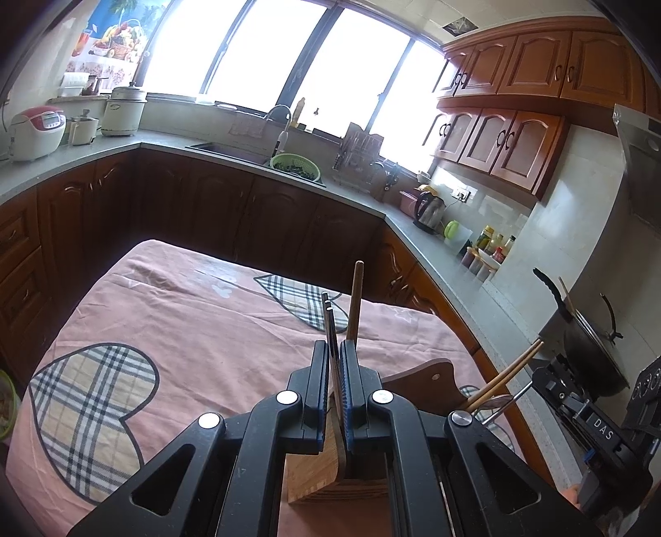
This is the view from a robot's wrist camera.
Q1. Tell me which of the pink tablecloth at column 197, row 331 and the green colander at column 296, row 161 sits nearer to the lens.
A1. The pink tablecloth is nearer.

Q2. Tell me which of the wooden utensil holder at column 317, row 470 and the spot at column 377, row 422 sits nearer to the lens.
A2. The spot at column 377, row 422 is nearer.

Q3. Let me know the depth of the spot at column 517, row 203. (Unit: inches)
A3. Looks like 43in.

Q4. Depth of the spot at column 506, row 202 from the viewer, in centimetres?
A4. Estimated at 118cm.

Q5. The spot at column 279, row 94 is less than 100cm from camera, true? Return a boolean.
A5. False

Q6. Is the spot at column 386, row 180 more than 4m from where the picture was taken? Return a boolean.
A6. False

